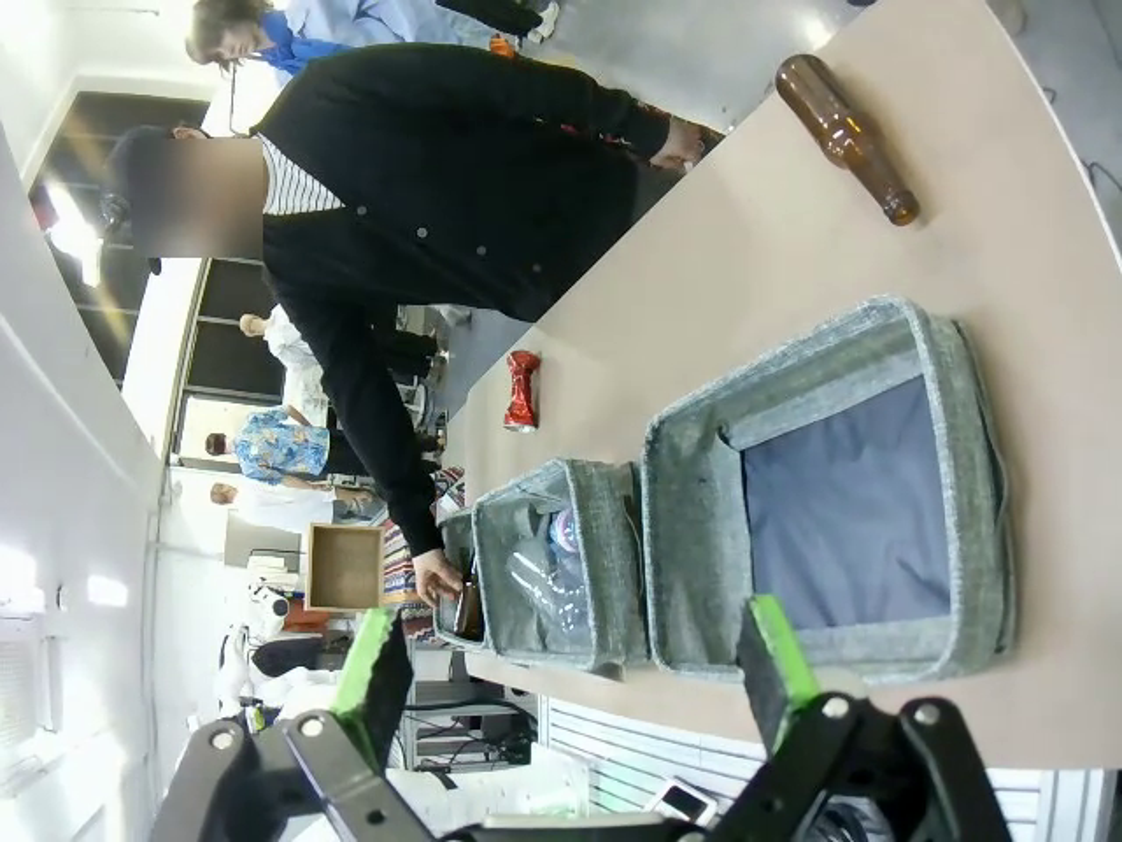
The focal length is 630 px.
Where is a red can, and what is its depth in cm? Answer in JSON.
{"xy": [519, 420], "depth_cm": 97.5}
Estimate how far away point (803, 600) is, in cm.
45.7
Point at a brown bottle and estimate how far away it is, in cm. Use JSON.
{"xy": [809, 86], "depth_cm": 42.5}
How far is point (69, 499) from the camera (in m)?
2.871
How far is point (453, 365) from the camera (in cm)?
447.4
